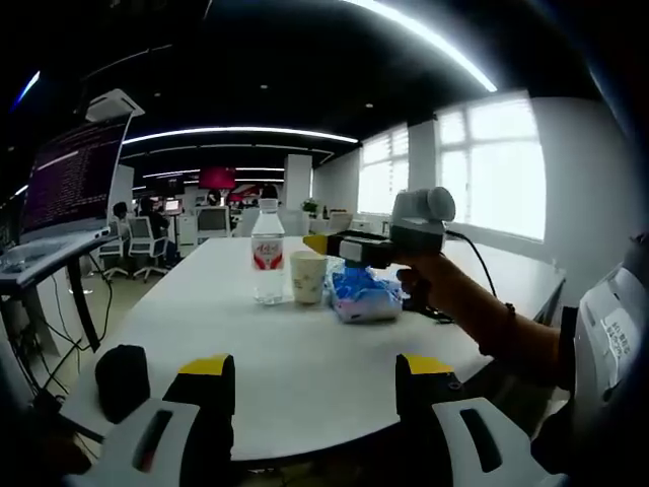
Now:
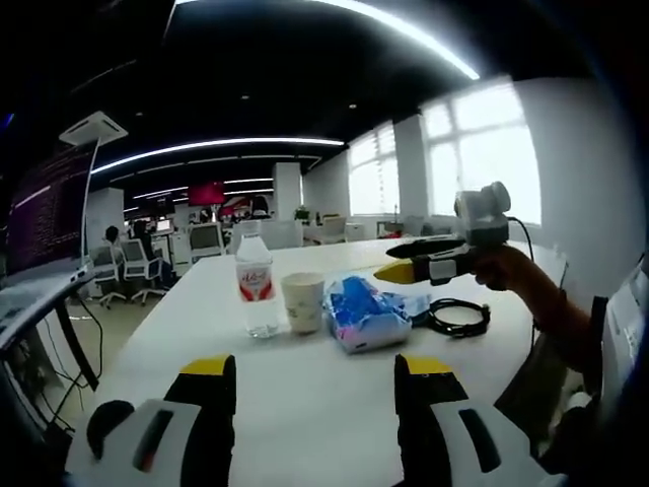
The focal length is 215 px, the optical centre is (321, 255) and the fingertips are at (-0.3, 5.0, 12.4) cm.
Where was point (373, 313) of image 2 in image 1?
[368, 288]
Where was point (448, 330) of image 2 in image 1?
[435, 314]
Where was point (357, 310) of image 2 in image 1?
[355, 286]
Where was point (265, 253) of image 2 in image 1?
[279, 228]
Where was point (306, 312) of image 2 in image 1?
[310, 285]
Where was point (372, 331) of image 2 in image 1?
[366, 303]
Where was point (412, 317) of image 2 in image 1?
[404, 299]
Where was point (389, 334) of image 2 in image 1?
[382, 308]
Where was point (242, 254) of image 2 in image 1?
[259, 227]
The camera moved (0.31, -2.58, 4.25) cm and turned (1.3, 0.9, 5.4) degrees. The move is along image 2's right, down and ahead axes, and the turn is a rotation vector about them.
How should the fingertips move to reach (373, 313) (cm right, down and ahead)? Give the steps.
Match in image 1: (368, 288)
Lens distortion: too large to triangulate
Depth by eye ~ 28.2 cm
Right of the camera ~ 7.1 cm
Down from the camera ~ 8.0 cm
Offset = (right, down, depth) - fingertips = (7.1, 8.0, 28.2) - (-0.3, 5.0, 12.4) = (7.4, 3.0, 15.8) cm
Is that point where the fingertips would close? no
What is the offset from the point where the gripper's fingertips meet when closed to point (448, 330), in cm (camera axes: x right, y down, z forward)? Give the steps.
Match in image 1: (435, 314)
Lens distortion: too large to triangulate
Depth by eye ~ 27.1 cm
Right of the camera ~ 19.3 cm
Down from the camera ~ 11.3 cm
Offset = (right, down, depth) - fingertips = (19.3, 11.3, 27.1) - (-0.3, 5.0, 12.4) = (19.6, 6.3, 14.7) cm
Is that point where the fingertips would close? no
